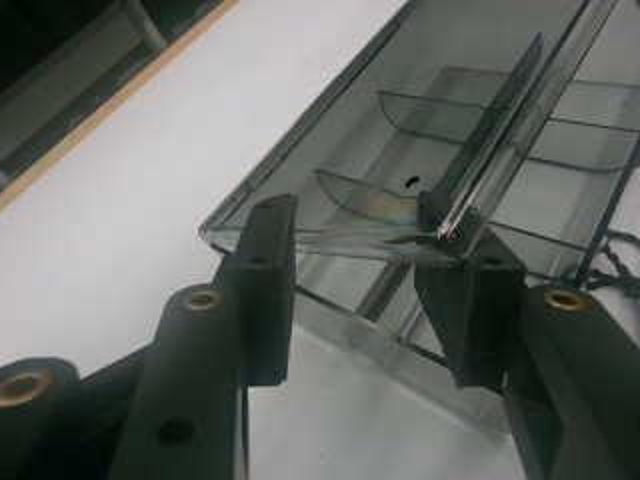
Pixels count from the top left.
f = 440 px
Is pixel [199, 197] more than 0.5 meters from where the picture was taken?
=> nope
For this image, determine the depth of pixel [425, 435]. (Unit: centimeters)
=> ~14.6 centimeters
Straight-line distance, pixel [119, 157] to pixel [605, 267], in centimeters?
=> ~31.7 centimeters
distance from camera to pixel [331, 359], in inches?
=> ~6.9 inches
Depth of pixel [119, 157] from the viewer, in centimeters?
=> ~32.9 centimeters
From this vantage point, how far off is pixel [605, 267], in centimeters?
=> ~15.8 centimeters
